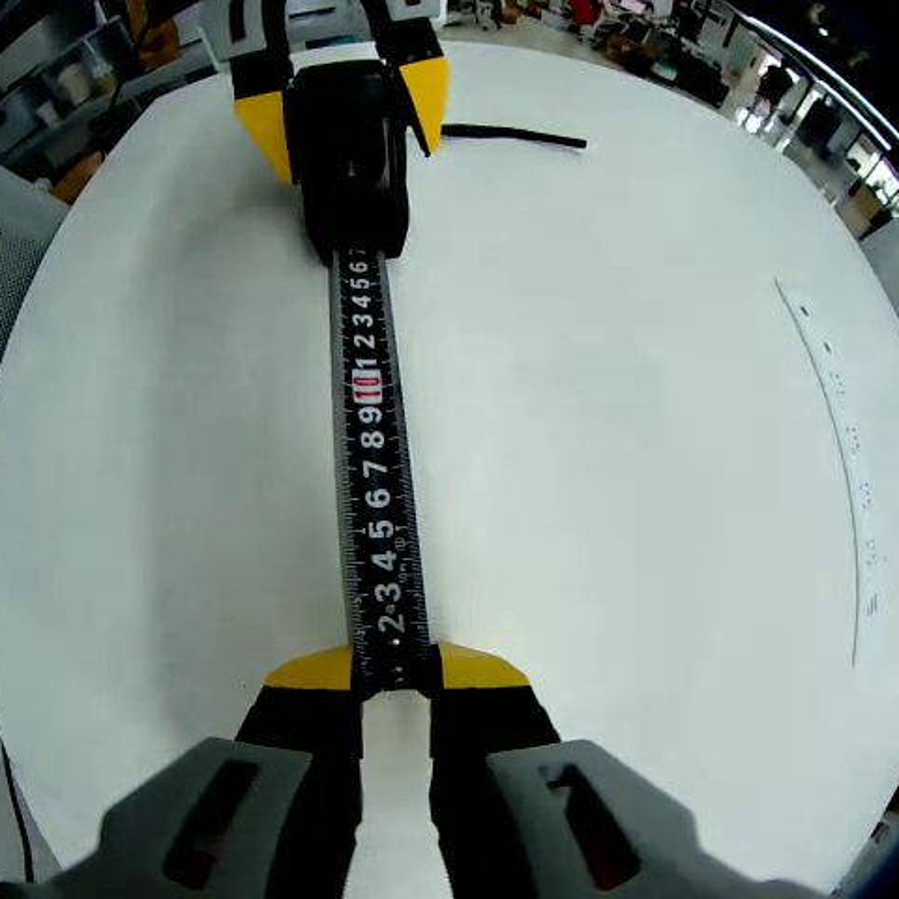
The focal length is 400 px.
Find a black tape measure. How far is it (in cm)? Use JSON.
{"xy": [381, 544], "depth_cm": 12.1}
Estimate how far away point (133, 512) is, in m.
0.138
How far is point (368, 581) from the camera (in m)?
0.117
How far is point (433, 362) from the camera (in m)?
0.148
